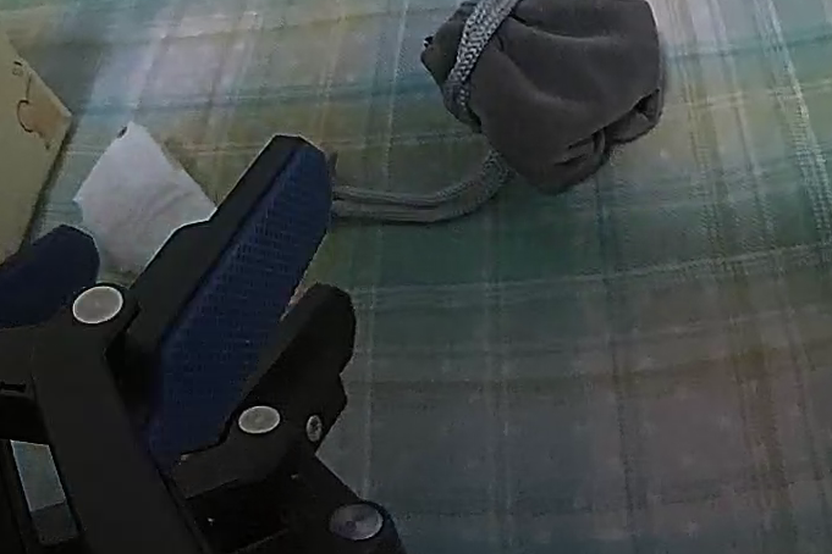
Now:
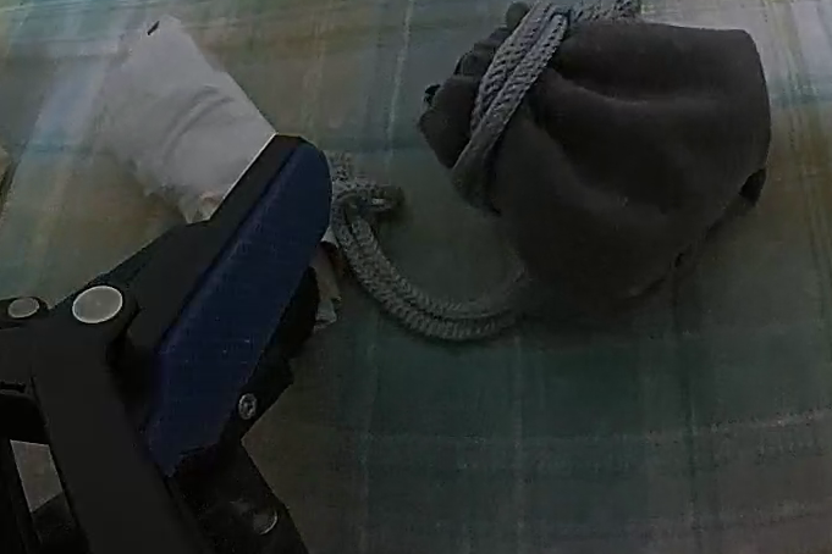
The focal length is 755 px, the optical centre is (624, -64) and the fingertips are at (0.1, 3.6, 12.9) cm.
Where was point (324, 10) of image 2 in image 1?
[339, 2]
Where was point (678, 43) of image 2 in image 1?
[597, 4]
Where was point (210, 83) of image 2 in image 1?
[248, 57]
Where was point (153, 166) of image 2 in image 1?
[200, 119]
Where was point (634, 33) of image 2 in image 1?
out of view
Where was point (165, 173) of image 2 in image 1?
[211, 124]
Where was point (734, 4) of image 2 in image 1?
out of view
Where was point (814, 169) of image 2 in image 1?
[696, 103]
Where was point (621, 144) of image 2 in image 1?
[557, 64]
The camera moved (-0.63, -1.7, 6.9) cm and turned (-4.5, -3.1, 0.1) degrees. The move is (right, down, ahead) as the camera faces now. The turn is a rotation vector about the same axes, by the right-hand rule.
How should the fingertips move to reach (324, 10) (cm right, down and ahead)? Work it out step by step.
In image 1: (339, 2)
Lens distortion: significant, but it mostly cancels in the depth
Without the rotation = (339, 2) rotated by (4.5, 3.1, -0.1) degrees = (386, -58)
Shift in y = -58 − 10 = -68 px
Pixels from centre = -58 − (-64) = 6 px
Depth = (focal length × move down − pixels from centre × move ahead) ÷ shift = (755 × (-1.7) − 6 × 6.9) ÷ (-68) = (-1283.5 − 41.4) ÷ (-68) = -1324.9 ÷ (-68) = 19.5 cm
Right of the camera ≈ -8.2 cm
Down from the camera ≈ 2.0 cm
Offset = (right, down, depth) − fingertips = (-8.2, 2.0, 19.5) − (0.1, 3.6, 12.9) = (-8.3, -1.6, 6.6) cm
Between the fingers? no
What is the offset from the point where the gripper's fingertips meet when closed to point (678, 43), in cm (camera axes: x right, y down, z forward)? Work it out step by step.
In image 1: (597, 4)
Lens distortion: small
Without the rotation = (597, 4) rotated by (4.5, 3.1, -0.1) degrees = (638, -56)
Shift in y = -56 − 43 = -99 px
Pixels from centre = -56 − (-64) = 8 px
Depth = (focal length × move down − pixels from centre × move ahead) ÷ shift = (755 × (-1.7) − 8 × 6.9) ÷ (-99) = (-1283.5 − 55.2) ÷ (-99) = -1338.7 ÷ (-99) = 13.5 cm
Right of the camera = (x − centre x) × depth ÷ focal length = (678 − 624) × 13.5 ÷ 755 = 1.0 cm
Down from the camera = (y − centre y) × depth ÷ focal length = (43 − (-64)) × 13.5 ÷ 755 = 1.9 cm
Offset = (right, down, depth) − fingertips = (1.0, 1.9, 13.5) − (0.1, 3.6, 12.9) = (0.9, -1.7, 0.6) cm
Between the fingers? maybe
